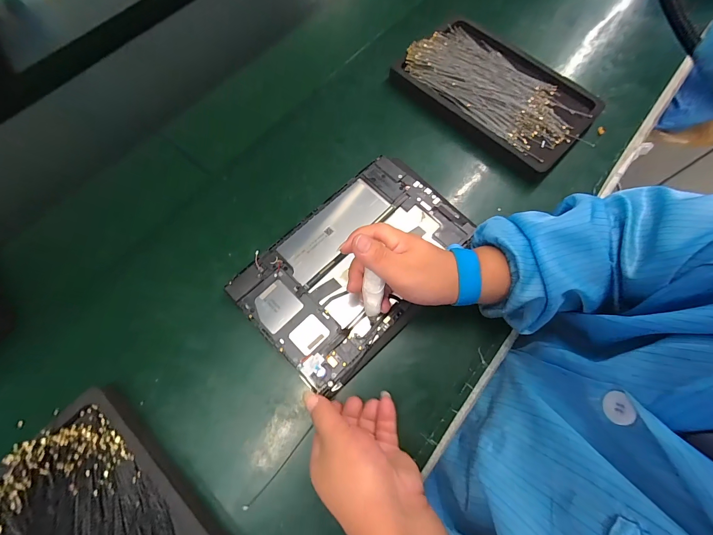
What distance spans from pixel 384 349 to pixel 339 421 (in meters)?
0.090

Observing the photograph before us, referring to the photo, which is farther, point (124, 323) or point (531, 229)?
point (124, 323)

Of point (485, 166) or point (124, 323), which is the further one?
point (485, 166)

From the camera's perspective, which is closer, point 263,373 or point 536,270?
point 536,270

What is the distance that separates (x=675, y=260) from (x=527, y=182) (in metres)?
0.204

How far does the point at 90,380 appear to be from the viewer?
304 mm

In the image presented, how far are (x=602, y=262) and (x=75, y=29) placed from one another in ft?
4.398

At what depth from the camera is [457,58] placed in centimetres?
42.8

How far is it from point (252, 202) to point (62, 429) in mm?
274

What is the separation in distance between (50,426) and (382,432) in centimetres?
28.7

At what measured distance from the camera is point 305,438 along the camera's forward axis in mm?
298

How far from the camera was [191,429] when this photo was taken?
29.1cm

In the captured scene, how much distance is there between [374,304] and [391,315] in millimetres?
37

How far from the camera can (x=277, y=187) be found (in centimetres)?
38.9

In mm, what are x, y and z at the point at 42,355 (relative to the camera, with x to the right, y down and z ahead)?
(-302, 85, 308)

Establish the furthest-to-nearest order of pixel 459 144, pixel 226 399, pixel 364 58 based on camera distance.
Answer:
pixel 364 58
pixel 459 144
pixel 226 399

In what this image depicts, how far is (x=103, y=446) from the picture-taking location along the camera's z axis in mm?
276

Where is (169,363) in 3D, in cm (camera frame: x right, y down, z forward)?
(-18.6, 9.5, 31.7)

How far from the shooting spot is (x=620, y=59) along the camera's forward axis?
0.457 metres

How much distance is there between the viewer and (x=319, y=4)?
1.907 ft

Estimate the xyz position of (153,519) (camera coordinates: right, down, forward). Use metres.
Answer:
(-0.164, 0.203, 0.258)

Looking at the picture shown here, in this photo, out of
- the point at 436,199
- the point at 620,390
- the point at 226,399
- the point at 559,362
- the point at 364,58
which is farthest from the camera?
the point at 364,58

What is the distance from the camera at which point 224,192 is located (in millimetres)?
383
